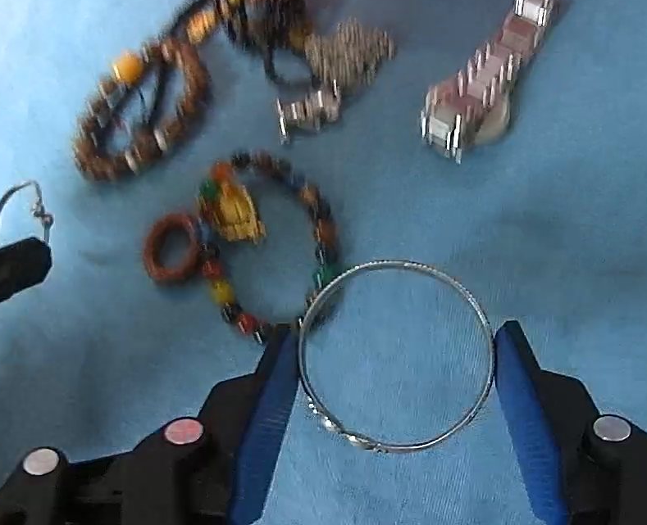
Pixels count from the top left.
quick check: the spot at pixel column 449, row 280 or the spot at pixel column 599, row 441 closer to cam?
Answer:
The spot at pixel column 599, row 441.
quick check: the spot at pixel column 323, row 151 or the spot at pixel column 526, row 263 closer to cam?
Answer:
The spot at pixel column 526, row 263.
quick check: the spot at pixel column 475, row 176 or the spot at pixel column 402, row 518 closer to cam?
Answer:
The spot at pixel column 402, row 518.
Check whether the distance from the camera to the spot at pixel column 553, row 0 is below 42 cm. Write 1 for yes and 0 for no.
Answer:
1
